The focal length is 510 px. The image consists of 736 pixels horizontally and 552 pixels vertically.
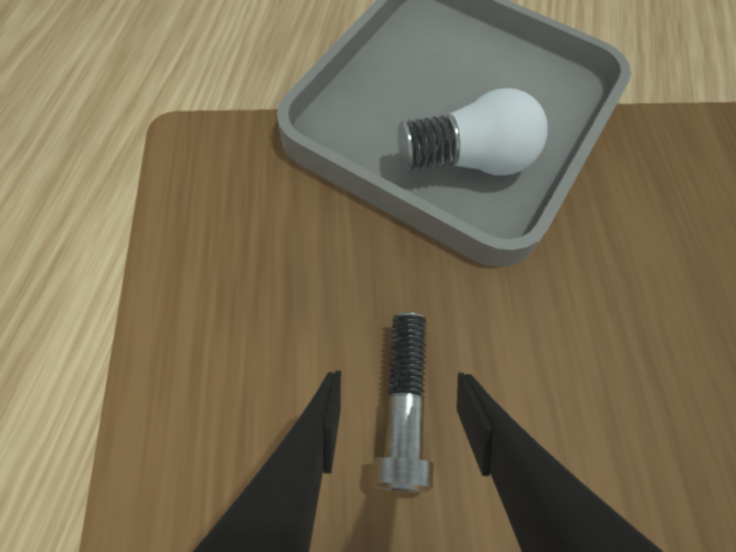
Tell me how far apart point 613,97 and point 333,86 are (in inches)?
6.36

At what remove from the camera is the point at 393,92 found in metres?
0.305

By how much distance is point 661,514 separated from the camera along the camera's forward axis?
0.213 meters

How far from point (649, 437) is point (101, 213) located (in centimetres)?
28.7

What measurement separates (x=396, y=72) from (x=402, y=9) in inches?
2.24

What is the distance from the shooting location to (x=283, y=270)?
10.02 inches

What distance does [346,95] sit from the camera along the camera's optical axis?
0.302m

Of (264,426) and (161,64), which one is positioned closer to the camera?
(264,426)

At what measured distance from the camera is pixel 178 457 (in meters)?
0.215

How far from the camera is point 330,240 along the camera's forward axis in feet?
0.862

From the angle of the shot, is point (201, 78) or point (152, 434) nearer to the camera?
point (152, 434)

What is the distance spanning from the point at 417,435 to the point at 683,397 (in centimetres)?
13.0

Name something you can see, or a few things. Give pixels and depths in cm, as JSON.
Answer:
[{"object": "bulb", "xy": [478, 135], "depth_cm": 24.9}, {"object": "tray", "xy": [443, 78], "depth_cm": 31.1}, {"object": "bolt", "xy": [405, 412], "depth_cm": 20.7}]

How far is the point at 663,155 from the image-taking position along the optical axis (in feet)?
0.971

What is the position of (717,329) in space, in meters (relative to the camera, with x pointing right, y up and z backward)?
(0.172, -0.026, -0.250)

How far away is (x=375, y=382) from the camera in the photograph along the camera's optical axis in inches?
9.13

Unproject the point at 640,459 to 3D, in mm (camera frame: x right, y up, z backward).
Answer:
(119, -80, -222)
